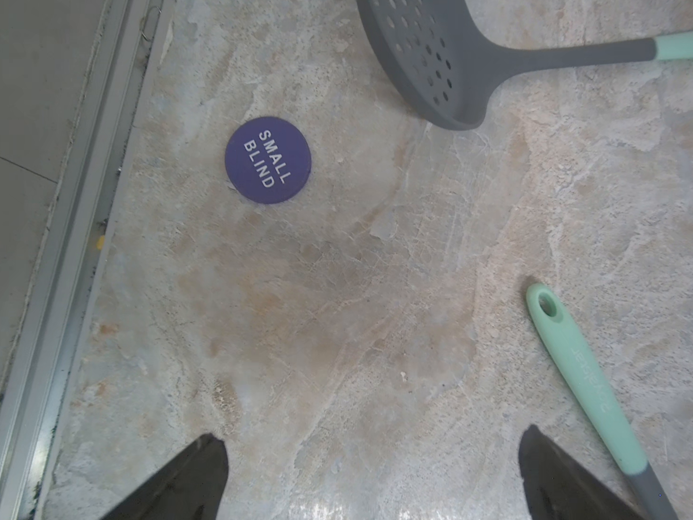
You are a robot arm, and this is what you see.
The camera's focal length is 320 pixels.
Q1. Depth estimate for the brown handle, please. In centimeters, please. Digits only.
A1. brown handle not visible

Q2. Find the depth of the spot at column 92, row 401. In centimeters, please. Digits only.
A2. 16.9

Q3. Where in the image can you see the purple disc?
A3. column 267, row 159

